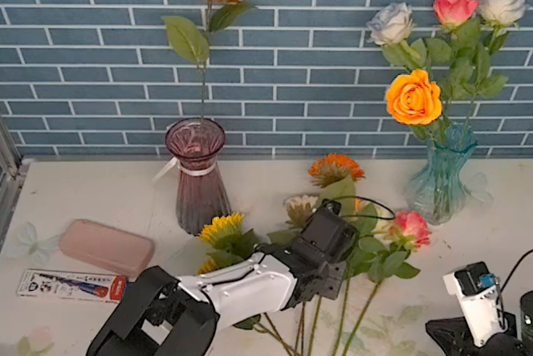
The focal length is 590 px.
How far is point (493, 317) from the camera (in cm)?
69.1
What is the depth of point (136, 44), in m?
1.06
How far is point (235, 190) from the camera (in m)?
1.16
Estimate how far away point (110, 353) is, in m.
0.58
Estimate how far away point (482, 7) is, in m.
0.96
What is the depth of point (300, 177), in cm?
119.7
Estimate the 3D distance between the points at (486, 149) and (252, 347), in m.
0.68
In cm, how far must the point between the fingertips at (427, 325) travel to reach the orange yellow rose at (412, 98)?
31.4
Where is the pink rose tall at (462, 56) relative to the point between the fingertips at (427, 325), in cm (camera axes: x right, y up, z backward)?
10.4, 40.8, -17.5
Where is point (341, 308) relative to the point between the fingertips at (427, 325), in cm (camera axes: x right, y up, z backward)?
-9.1, -1.1, -20.3
